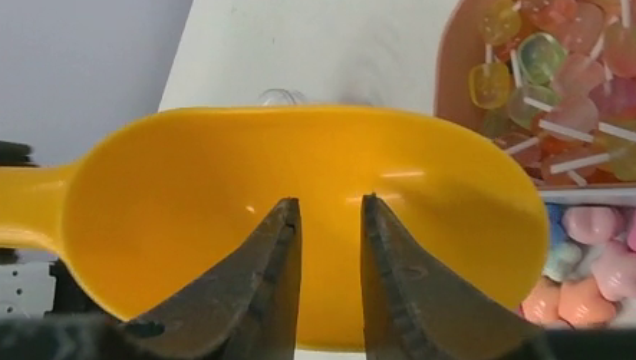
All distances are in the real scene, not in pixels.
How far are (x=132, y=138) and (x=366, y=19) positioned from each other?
306 mm

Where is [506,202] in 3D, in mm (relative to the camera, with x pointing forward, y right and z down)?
(154, 47, 6)

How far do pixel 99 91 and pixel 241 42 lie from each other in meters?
0.345

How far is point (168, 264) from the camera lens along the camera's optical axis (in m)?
0.170

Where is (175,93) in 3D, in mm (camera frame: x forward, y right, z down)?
(829, -190, -116)

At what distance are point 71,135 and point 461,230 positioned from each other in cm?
86.6

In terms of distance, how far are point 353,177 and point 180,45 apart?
742mm

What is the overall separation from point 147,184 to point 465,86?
0.609ft

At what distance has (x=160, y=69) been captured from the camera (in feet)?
2.981

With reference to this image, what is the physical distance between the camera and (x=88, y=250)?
165mm

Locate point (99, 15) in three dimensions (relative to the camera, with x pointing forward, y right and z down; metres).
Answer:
(0.836, -0.297, -0.225)

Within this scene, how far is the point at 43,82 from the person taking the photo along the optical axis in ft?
2.841

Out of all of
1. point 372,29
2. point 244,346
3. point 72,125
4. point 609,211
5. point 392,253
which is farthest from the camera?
point 72,125

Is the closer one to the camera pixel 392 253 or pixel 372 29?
pixel 392 253

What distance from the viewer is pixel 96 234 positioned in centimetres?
16.6

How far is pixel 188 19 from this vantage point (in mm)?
836

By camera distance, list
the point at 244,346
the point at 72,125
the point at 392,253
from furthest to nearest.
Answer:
1. the point at 72,125
2. the point at 392,253
3. the point at 244,346

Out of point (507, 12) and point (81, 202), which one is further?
point (507, 12)

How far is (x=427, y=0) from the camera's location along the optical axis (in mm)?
383

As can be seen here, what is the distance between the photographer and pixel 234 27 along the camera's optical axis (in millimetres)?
677

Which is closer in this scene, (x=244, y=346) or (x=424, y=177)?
(x=244, y=346)

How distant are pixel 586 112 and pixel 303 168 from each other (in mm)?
136

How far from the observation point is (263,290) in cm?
9.0
